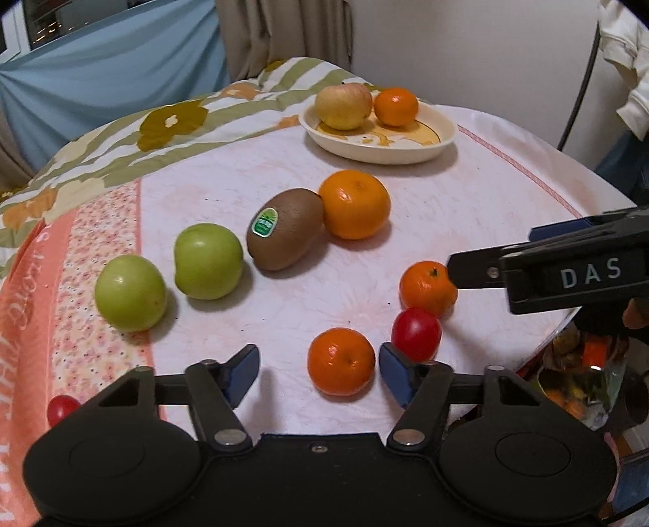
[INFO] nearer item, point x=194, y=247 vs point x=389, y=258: Point x=194, y=247
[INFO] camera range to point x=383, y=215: 22.3 cm
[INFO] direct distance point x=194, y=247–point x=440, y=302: 15.9 cm
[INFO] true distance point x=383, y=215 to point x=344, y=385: 13.2 cm
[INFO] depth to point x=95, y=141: 81.5 cm
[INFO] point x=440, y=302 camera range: 17.6 cm
